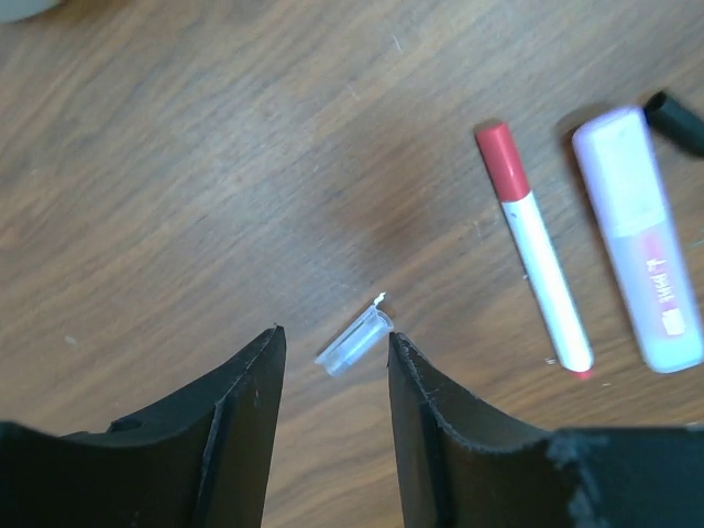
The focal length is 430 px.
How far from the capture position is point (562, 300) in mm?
187

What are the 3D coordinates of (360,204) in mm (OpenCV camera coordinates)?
(1, -28, 190)

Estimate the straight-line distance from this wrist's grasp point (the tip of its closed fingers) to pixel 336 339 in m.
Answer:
0.068

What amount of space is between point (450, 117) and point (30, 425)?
301mm

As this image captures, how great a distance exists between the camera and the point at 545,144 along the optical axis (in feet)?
0.567

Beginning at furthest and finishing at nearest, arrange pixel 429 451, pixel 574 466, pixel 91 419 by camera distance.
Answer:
pixel 91 419
pixel 429 451
pixel 574 466

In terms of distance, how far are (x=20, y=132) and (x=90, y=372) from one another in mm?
131

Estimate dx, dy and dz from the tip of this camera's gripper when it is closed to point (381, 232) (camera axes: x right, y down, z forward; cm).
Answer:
(1.8, -4.0, 4.5)

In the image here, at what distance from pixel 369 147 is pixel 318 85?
3.2 centimetres

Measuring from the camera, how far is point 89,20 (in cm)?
17.6

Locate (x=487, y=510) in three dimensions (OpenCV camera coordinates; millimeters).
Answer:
(15, 28, 49)

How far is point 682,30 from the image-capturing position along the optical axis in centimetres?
15.4

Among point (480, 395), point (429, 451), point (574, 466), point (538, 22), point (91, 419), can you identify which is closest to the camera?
point (574, 466)

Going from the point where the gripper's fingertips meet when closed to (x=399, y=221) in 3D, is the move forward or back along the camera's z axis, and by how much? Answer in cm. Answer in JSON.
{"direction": "forward", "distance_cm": 4.3}

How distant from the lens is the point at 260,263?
206 mm

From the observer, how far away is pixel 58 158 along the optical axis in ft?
0.652

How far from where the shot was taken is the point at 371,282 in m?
0.203

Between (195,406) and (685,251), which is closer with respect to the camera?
(195,406)

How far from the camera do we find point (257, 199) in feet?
0.639

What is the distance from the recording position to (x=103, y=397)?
24.8 centimetres

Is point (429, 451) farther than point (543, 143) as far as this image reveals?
No

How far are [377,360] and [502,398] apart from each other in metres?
0.066

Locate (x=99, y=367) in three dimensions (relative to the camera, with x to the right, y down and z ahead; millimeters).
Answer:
(-147, 57, 240)

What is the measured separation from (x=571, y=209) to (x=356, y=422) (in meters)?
0.151

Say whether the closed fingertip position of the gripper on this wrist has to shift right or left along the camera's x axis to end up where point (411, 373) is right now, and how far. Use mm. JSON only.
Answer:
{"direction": "right", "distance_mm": 21}

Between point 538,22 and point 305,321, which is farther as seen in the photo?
point 305,321

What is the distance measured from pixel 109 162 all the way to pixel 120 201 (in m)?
0.019
